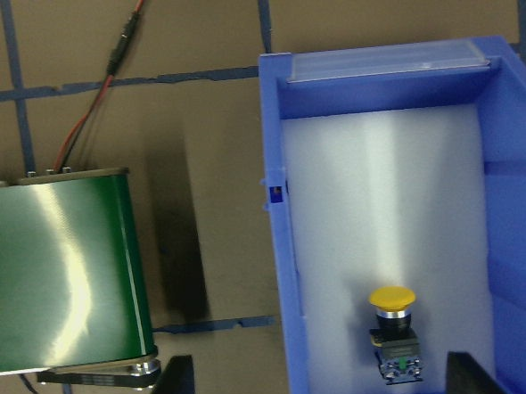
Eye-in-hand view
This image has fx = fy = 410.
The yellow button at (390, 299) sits 8.3 inches from the gripper's fingertips.
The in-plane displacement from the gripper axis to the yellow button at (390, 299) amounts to 3.0 inches to the right and 1.4 inches down.
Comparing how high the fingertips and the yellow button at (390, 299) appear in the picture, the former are lower.
